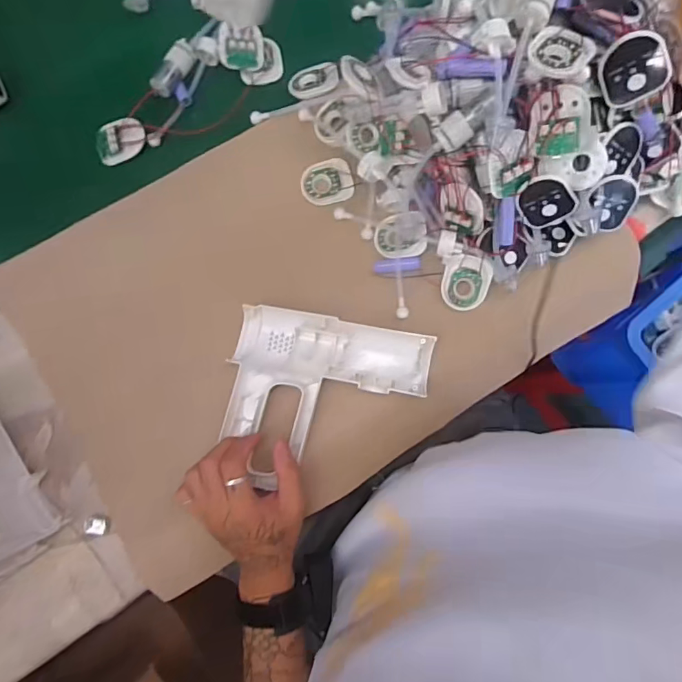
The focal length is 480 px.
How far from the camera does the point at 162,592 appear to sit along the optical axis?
0.512m

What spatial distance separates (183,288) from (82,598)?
336mm

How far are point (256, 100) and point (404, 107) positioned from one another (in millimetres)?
186

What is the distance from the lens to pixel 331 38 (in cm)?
59.8

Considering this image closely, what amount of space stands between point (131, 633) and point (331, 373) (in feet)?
1.747

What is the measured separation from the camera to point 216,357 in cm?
51.4

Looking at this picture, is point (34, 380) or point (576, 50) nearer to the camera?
point (576, 50)

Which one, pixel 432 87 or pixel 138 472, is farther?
pixel 138 472

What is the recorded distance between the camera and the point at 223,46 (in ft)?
1.800

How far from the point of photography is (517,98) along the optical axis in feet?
1.434

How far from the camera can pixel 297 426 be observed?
0.492m

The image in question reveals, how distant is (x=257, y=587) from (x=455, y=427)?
1.045ft

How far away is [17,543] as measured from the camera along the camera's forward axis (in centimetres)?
45.6

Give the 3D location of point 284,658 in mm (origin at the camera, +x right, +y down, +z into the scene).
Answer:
(-53, 298, 452)

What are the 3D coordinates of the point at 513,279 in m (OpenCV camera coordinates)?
(0.181, -0.065, 0.504)

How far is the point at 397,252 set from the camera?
20.55 inches

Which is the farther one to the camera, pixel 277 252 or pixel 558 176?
pixel 277 252

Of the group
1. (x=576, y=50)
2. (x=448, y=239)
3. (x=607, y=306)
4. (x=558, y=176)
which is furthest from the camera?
(x=607, y=306)

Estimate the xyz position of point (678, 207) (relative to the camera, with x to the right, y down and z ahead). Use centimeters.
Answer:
(36.4, -14.3, 51.7)

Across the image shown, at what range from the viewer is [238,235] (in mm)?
520

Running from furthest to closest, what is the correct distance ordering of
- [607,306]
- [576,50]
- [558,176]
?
1. [607,306]
2. [558,176]
3. [576,50]

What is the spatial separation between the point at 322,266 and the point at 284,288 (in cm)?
5.8

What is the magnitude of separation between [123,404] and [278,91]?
393 millimetres
